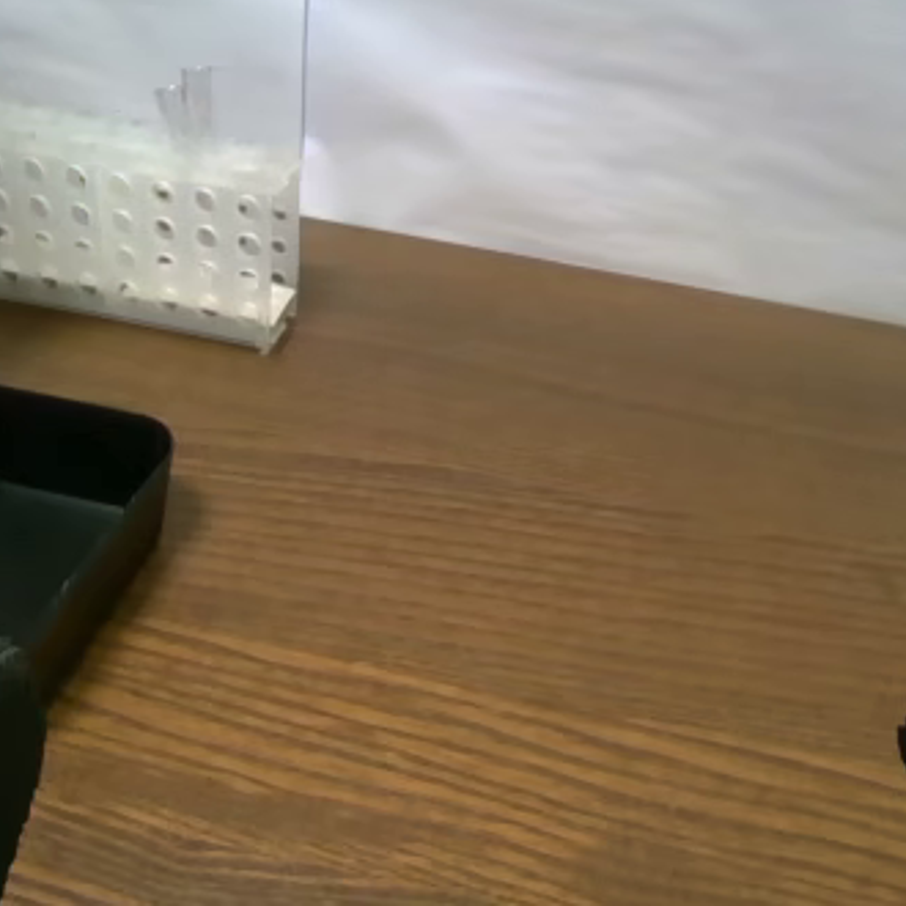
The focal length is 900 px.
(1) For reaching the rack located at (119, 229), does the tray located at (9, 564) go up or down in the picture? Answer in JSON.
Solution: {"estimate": "up"}
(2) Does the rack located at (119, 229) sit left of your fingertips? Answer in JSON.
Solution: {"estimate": true}
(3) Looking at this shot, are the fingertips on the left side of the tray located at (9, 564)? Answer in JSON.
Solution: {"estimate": false}
